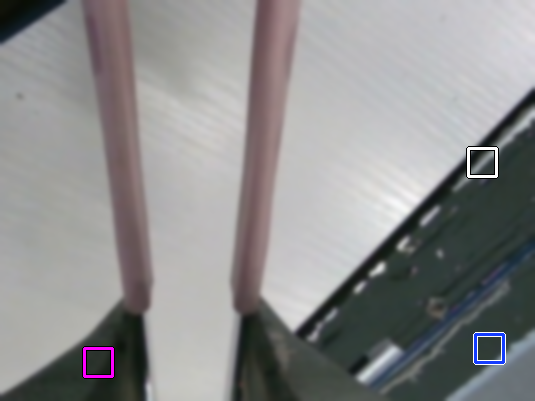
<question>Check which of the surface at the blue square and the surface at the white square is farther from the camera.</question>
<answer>surface at the blue square</answer>
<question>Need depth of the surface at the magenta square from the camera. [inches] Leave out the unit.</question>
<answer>3.5</answer>
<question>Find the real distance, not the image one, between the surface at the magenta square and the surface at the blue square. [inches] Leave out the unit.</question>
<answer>10.7</answer>
